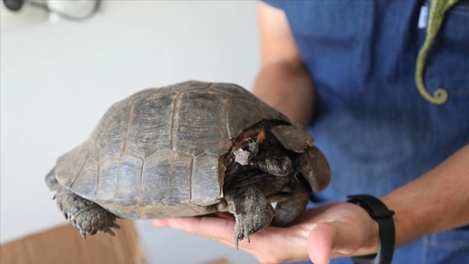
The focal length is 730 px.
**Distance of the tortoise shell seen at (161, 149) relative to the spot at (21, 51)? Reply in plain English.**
My estimate is 36.7 cm.

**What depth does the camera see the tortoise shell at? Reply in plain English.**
That's 62.1 cm.

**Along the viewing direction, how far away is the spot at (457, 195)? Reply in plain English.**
Looks like 68.2 cm.

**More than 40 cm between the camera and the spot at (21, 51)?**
Yes

